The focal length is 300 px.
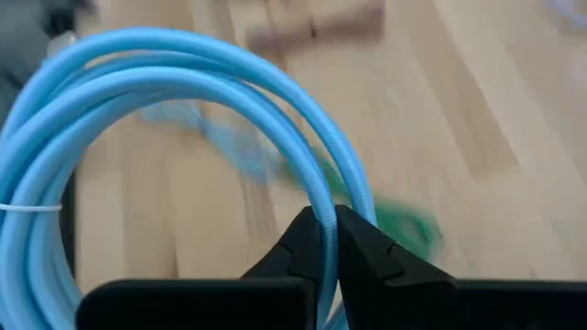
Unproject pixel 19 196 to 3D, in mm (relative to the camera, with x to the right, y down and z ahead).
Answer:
(-89, 10, 95)

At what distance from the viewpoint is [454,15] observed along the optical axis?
325 mm

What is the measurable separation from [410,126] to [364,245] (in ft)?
0.799

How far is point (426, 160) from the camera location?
0.276 metres

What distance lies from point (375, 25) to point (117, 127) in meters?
0.299

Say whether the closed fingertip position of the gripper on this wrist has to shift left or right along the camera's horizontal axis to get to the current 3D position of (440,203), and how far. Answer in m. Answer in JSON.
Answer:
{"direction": "right", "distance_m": 0.120}

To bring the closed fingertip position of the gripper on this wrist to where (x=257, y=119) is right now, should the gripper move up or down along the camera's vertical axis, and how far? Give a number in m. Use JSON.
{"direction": "up", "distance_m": 0.033}

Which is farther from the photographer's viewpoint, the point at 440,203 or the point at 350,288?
the point at 440,203

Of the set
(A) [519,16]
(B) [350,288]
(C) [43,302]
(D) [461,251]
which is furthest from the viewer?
(A) [519,16]

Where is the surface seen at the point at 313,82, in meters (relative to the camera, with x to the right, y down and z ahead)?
(0.019, -0.087, 0.309)

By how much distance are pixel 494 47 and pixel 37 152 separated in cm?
38.5

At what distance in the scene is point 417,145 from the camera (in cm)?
28.1

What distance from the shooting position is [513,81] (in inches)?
11.65

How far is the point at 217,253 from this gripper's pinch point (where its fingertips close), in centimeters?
18.2

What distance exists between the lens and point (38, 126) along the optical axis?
92 millimetres

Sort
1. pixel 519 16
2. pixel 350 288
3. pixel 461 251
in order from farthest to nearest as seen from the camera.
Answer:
pixel 519 16
pixel 461 251
pixel 350 288

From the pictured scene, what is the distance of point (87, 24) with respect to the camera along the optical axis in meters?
0.356

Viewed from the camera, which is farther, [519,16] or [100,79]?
[519,16]

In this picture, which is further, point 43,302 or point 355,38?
point 355,38

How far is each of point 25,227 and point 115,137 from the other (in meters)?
0.235

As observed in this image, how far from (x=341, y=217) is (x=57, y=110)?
95mm

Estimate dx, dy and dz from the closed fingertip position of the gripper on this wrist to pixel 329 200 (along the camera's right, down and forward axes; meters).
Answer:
(0.000, -0.008, -0.016)

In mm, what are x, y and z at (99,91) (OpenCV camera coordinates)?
(-61, -24, 92)

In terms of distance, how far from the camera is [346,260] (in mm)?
80

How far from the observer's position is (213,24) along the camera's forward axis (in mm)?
342

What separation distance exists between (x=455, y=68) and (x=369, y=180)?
0.504 feet

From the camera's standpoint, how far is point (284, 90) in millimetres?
95
